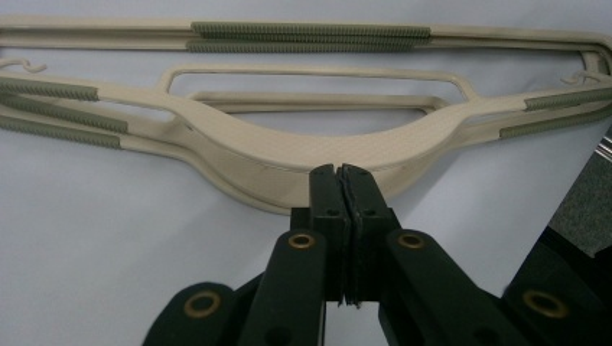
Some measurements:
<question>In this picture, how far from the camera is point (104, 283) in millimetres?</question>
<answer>137mm or so.</answer>
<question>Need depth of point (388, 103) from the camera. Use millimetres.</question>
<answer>Looks like 186mm.</answer>
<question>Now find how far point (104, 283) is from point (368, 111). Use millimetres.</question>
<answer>161mm</answer>
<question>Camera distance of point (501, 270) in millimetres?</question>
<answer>Depth: 150mm.</answer>
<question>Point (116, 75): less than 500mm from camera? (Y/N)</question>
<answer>Y.</answer>
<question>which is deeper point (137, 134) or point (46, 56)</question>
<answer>Probably point (46, 56).</answer>
